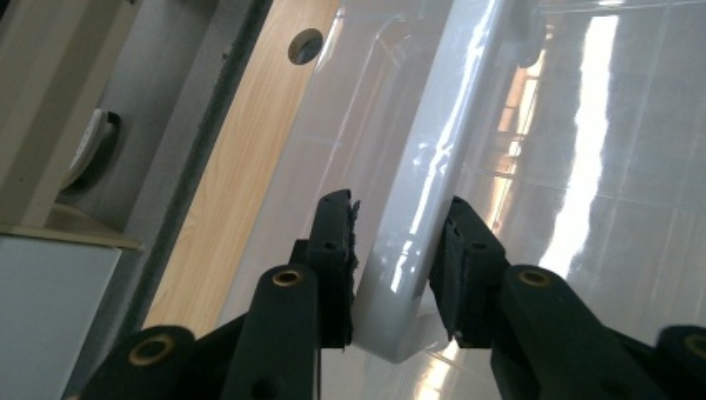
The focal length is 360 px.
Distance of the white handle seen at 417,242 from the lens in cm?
9.0
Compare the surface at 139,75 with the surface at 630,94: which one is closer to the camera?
surface at 630,94
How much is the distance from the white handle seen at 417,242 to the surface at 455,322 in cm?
2.0
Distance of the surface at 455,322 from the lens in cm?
8.1
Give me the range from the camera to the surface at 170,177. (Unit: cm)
140.8
